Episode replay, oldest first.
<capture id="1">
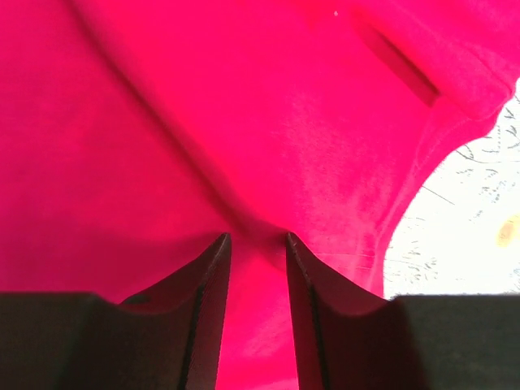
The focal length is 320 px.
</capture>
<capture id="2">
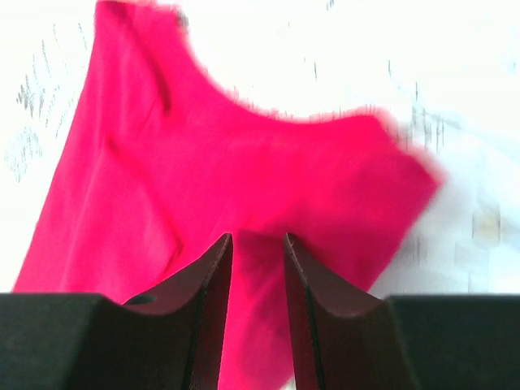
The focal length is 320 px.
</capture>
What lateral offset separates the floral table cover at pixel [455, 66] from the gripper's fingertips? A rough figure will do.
Probably 3 inches to the right.
